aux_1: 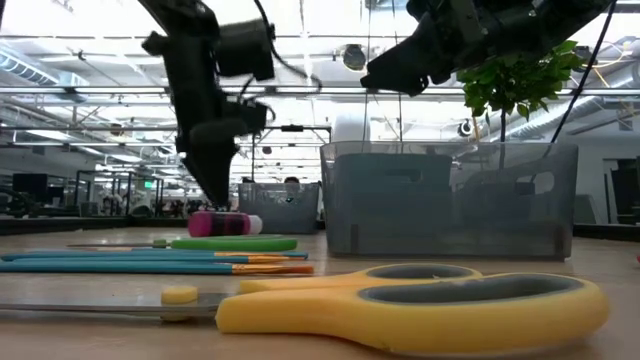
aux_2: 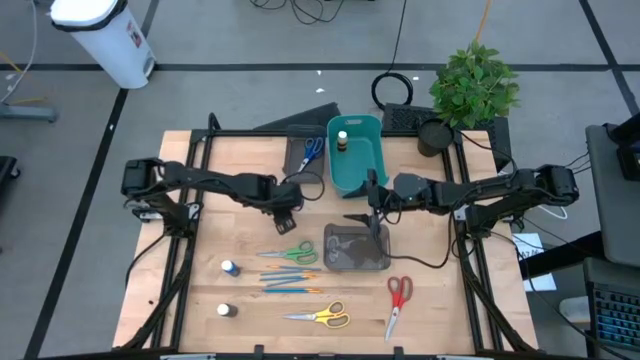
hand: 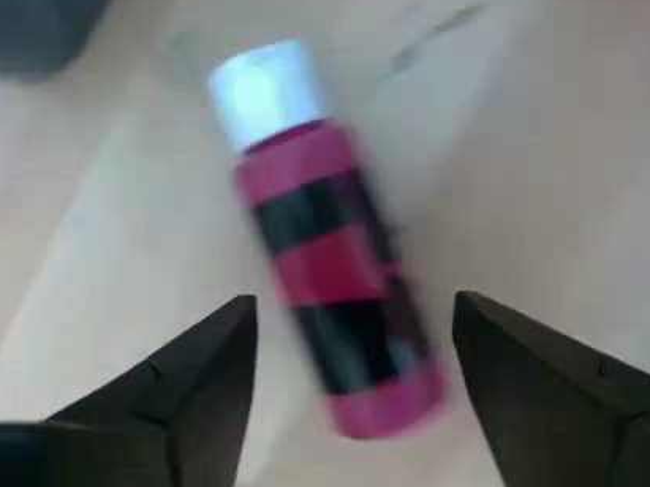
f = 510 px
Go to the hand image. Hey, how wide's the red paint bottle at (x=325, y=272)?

32 millimeters

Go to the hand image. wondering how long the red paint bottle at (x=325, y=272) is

108 millimeters

